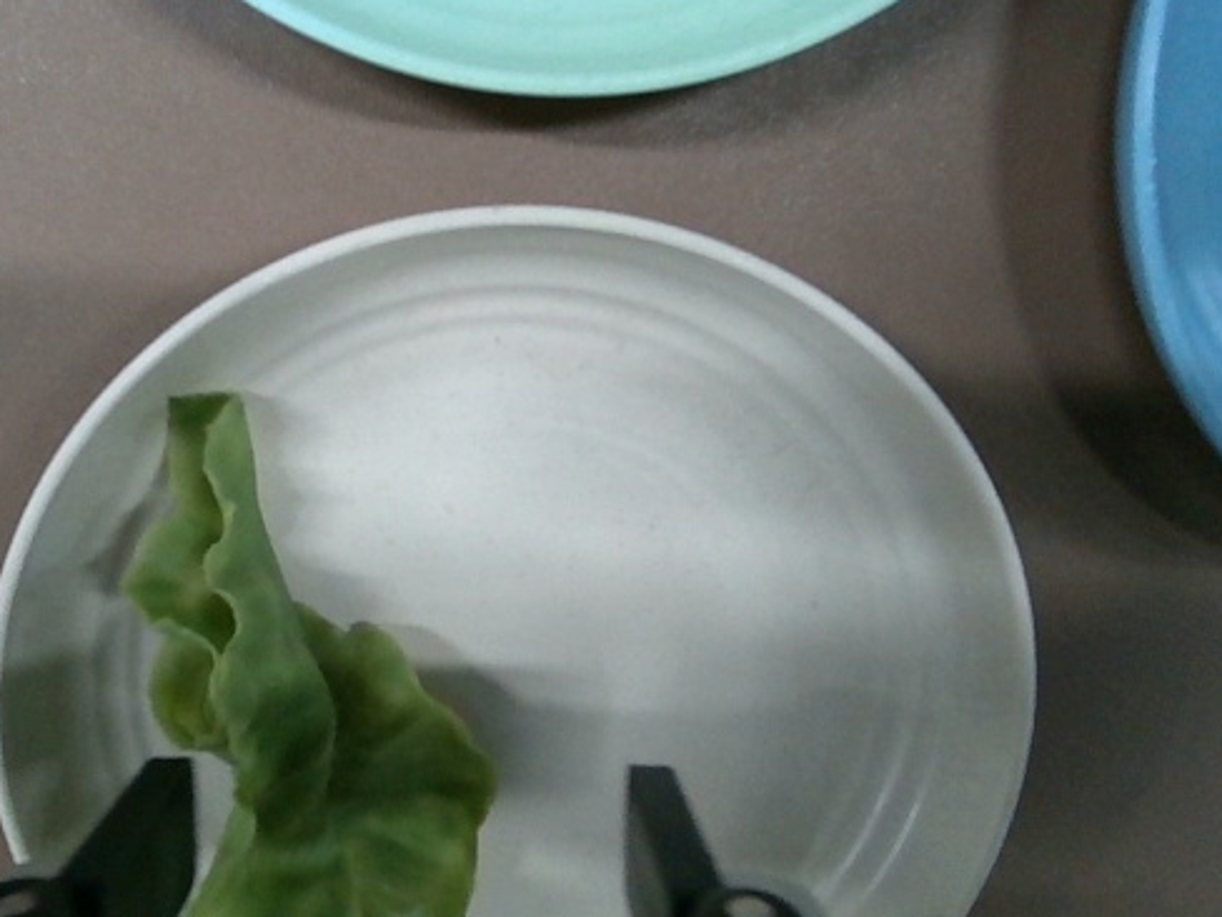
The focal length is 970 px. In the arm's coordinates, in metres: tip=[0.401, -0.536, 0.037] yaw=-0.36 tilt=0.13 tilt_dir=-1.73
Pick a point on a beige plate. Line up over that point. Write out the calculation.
Beige plate: pixel (714, 504)
Spot straight below the gripper: (410, 831)
Gap right in the image ≈ 0.061 m
Gap up in the image ≈ 0.046 m
Image right, in the arm's axes = (cos(yaw), sin(yaw)) = (cos(-0.36), sin(-0.36)) = (0.936, -0.352)
Image up, in the arm's axes = (-sin(yaw), cos(yaw)) = (0.352, 0.936)
Move = gap right * image right + gap up * image up = 0.061 * (0.936, -0.352) + 0.046 * (0.352, 0.936) = (0.073, 0.022) m
Target = tip + move = (0.401, -0.536) + (0.073, 0.022) = (0.474, -0.514) m
Length of the move = sqrt(0.073^2 + 0.022^2) = 0.076 m
Lined up before the move (within 0.02 m)? 0.076 >= 0.02, so no
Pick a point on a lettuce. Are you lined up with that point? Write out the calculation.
Lettuce: pixel (301, 782)
Spot straight below the gripper: (410, 831)
Gap right in the image ≈ -0.016 m
Gap up in the image ≈ 0.013 m
Image right, in the arm's axes = (cos(yaw), sin(yaw)) = (cos(-0.36), sin(-0.36)) = (0.936, -0.352)
Image up, in the arm's axes = (-sin(yaw), cos(yaw)) = (0.352, 0.936)
Move = gap right * image right + gap up * image up = -0.016 * (0.936, -0.352) + 0.013 * (0.352, 0.936) = (-0.010, 0.018) m
Target = tip + move = (0.401, -0.536) + (-0.010, 0.018) = (0.391, -0.518) m
Length of the move = sqrt((-0.010)^2 + 0.018^2) = 0.021 m
Lined up (within 0.02 m)? 0.021 >= 0.02, so no
